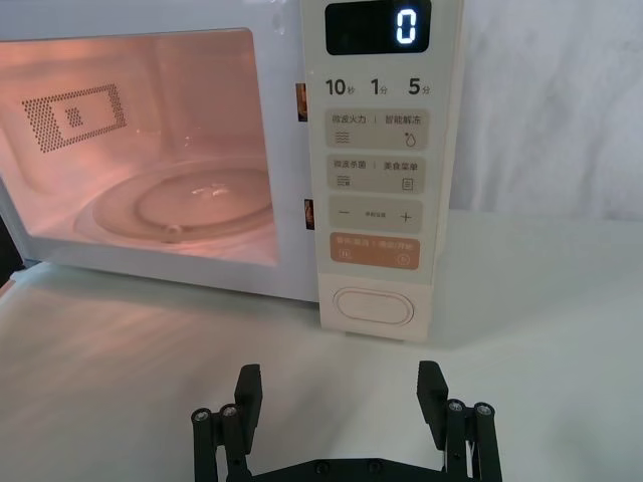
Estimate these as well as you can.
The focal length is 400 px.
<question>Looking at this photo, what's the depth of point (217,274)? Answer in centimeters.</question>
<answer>34.8 cm</answer>
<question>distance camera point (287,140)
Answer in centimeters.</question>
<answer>23.9 cm</answer>
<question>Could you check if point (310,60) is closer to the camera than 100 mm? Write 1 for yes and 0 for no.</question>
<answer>0</answer>
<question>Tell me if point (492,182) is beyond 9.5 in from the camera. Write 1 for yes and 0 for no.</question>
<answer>1</answer>
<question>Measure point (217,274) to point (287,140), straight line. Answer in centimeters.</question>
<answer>15.8 cm</answer>
